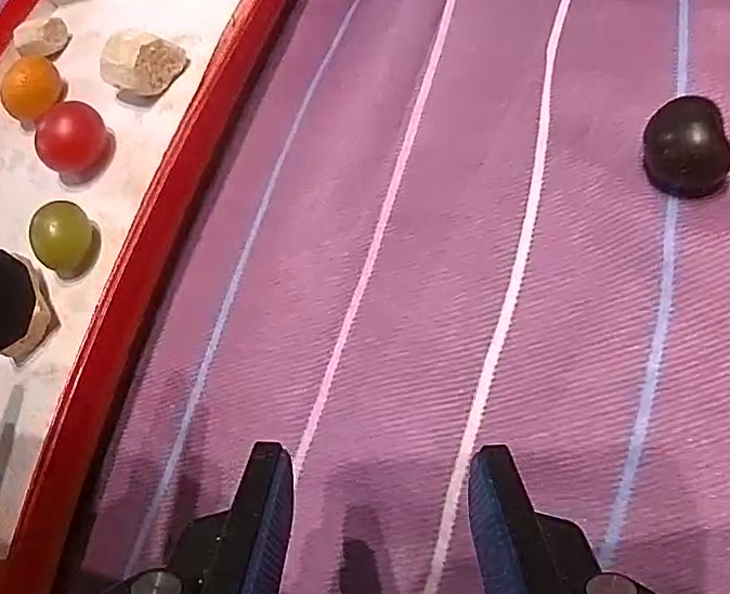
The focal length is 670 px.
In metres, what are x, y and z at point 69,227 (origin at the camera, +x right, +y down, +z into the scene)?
(-0.111, -0.026, 0.232)

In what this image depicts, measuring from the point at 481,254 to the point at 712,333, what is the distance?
0.069 meters

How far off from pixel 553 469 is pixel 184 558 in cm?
10.1

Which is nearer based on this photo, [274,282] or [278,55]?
[274,282]

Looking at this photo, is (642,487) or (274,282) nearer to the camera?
(642,487)

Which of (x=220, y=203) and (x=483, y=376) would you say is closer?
(x=483, y=376)

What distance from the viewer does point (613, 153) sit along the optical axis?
0.188 metres

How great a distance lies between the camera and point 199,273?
0.221 meters

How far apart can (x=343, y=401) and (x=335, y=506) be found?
0.097ft

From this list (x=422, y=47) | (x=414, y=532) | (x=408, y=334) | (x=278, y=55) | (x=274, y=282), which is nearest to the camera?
(x=414, y=532)

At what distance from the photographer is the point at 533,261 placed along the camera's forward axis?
7.20 inches

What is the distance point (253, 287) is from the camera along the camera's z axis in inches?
8.30

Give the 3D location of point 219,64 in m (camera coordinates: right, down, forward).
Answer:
(-0.052, -0.083, 0.223)

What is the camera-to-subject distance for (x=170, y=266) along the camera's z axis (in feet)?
0.747

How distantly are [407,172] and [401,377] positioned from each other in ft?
0.224

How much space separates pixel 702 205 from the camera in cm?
17.0

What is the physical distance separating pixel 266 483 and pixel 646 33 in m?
0.192

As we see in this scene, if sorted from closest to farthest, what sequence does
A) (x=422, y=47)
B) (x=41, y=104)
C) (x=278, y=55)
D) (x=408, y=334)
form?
(x=408, y=334), (x=422, y=47), (x=278, y=55), (x=41, y=104)

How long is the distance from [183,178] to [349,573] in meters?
0.138

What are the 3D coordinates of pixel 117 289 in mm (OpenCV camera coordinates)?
(-77, -2, 198)

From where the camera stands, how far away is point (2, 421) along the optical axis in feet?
0.743

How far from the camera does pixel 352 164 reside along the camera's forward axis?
0.219 metres

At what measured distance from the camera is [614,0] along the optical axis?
0.212 metres
